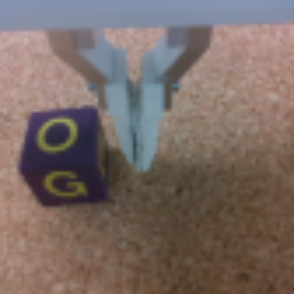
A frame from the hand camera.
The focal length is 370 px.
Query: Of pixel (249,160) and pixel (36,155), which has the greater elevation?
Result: Pixel (36,155) is higher.
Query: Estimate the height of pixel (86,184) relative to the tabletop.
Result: It's 0.7 inches up.
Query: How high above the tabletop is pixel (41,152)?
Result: It's 1.4 inches up.
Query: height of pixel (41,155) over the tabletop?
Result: It's 1.4 inches up.
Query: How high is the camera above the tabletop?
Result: It's 6.4 inches up.
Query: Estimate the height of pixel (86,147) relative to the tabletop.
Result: Its height is 1.3 inches.
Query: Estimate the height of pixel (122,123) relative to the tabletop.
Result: It's 1.7 inches up.
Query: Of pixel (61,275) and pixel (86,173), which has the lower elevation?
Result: It's pixel (61,275).
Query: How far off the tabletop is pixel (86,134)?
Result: Its height is 1.3 inches.
